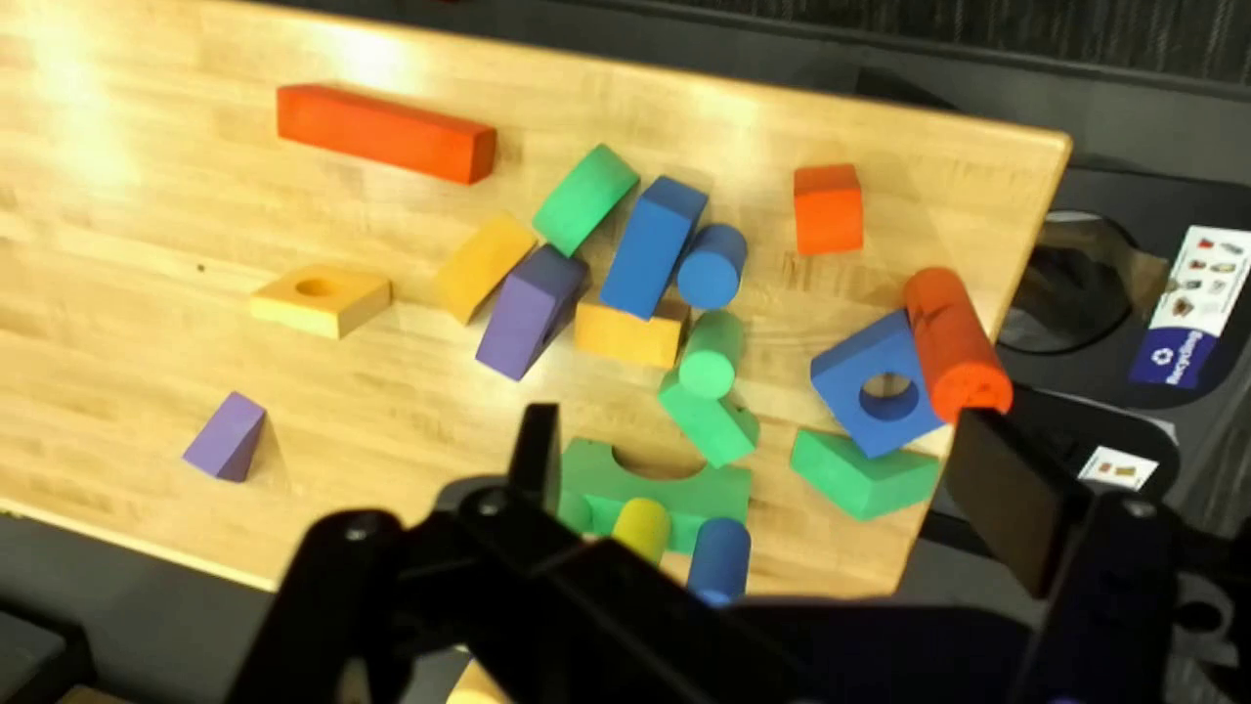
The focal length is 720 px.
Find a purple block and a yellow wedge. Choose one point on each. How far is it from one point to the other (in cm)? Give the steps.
Purple block: at (527, 315), depth ≈ 47.9 cm
Yellow wedge: at (486, 266), depth ≈ 52.2 cm
Difference in the image plane ≈ 5.2 cm
Depth difference = 52.2 - 47.9 = 4.3 cm
Distance = sqrt(difference in the image plane^2 + depth difference^2) = sqrt(5.2^2 + 4.3^2) = 6.7 cm
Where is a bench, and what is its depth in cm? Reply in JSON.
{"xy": [362, 411], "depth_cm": 64.4}
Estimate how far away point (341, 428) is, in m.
0.658
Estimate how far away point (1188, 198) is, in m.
0.830
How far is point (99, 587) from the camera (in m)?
2.533
